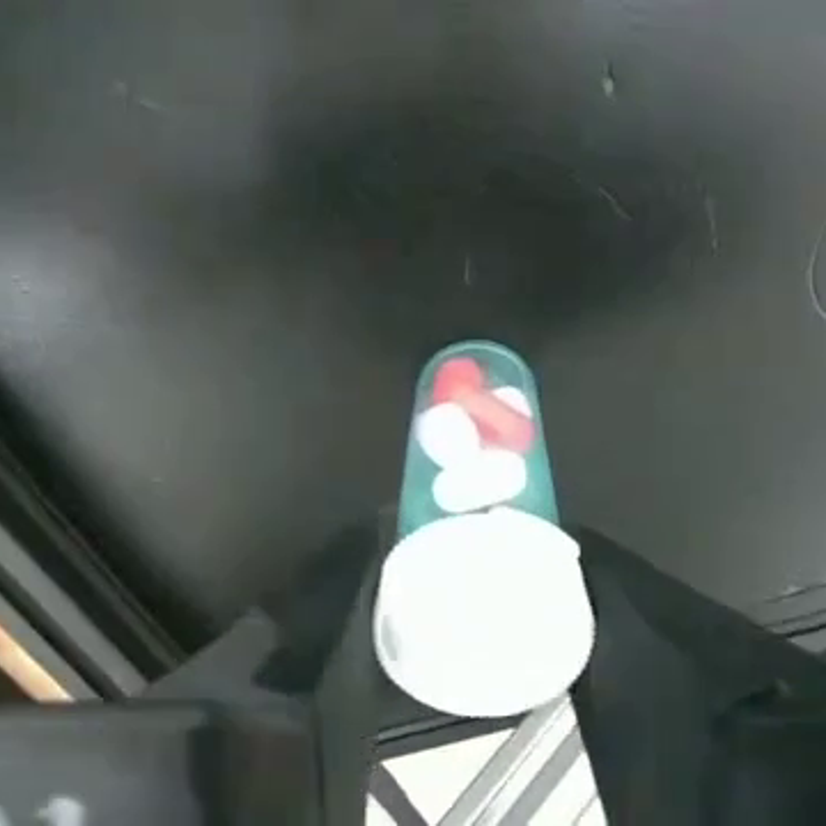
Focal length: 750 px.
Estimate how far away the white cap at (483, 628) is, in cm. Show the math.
Physical span: about 2.4 cm
Edge pixels: (465, 517), (498, 714)
Apparent span = sqrt((498 - 465)^2 + (714 - 517)^2) = 200 px
Distance = focal length * physical span / apparent span = 750 * 2.4 / 200 = 9.0 cm
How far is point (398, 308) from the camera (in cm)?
13.8
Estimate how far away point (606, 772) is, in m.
0.082
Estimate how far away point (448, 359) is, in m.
0.126
